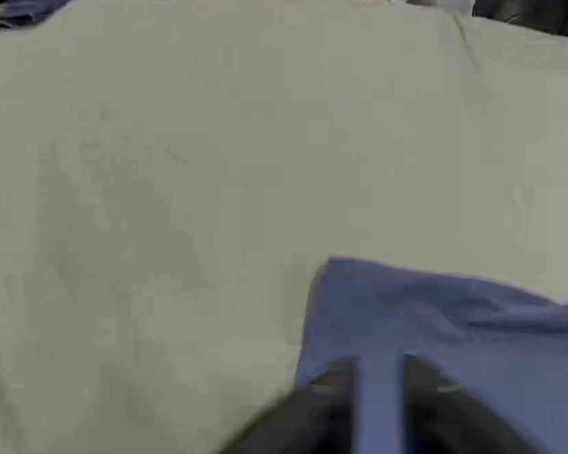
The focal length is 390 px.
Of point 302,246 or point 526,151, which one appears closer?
point 302,246

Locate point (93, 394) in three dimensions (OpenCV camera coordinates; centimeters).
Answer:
(-11.3, 9.6, 19.9)

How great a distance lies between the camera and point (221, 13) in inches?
20.61

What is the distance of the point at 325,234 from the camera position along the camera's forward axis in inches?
10.69

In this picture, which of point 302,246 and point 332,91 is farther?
point 332,91

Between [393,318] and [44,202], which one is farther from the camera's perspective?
[44,202]

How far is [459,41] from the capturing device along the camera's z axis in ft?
1.642

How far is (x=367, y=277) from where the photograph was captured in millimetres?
240

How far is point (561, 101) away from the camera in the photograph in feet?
1.324

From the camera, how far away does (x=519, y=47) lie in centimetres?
51.1

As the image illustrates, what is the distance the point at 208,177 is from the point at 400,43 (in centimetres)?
34.9

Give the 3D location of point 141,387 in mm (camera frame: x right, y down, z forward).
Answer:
(-84, 90, 204)

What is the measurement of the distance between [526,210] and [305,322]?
21.1cm

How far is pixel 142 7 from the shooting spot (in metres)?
0.538

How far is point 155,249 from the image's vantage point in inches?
10.27

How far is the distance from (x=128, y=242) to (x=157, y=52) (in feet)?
0.919

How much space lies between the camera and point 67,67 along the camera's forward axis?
41.2 cm

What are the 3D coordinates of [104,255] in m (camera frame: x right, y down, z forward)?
(-0.125, 0.022, 0.255)

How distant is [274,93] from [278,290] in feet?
0.728

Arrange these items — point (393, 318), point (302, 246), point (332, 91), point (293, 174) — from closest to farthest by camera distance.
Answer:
1. point (393, 318)
2. point (302, 246)
3. point (293, 174)
4. point (332, 91)

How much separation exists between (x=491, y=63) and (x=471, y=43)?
6.5cm

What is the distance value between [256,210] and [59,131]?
219mm

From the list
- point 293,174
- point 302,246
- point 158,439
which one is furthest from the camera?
point 293,174
